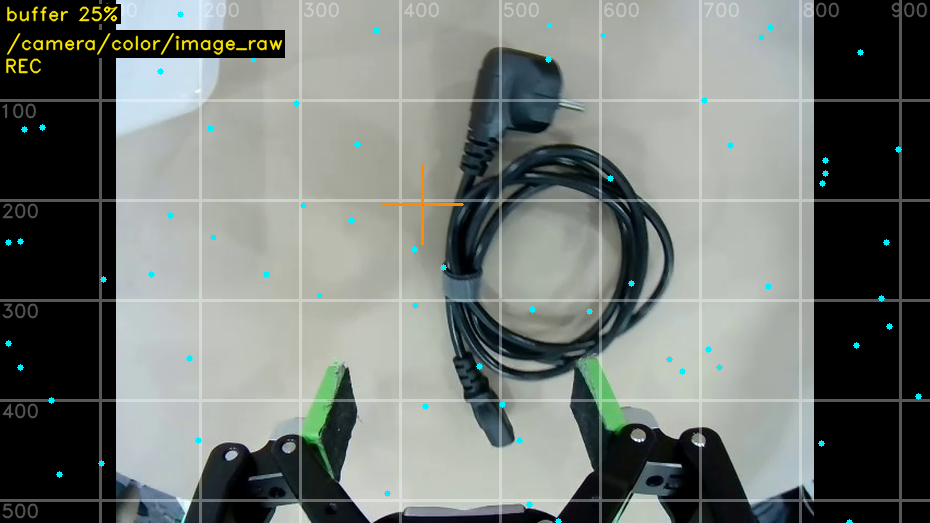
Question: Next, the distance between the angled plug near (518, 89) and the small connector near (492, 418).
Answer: 180 mm.

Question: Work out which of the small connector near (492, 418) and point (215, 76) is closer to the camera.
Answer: Point (215, 76).

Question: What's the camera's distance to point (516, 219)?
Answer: 202 mm.

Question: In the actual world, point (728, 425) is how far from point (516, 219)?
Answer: 274 mm.

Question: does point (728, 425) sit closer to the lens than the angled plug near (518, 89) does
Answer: No.

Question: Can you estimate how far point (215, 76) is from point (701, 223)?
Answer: 286 mm.

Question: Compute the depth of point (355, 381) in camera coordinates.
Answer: 233 mm.

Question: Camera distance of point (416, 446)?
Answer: 254 mm.

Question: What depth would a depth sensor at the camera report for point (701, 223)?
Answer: 208 mm.

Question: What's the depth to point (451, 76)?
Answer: 176 mm.

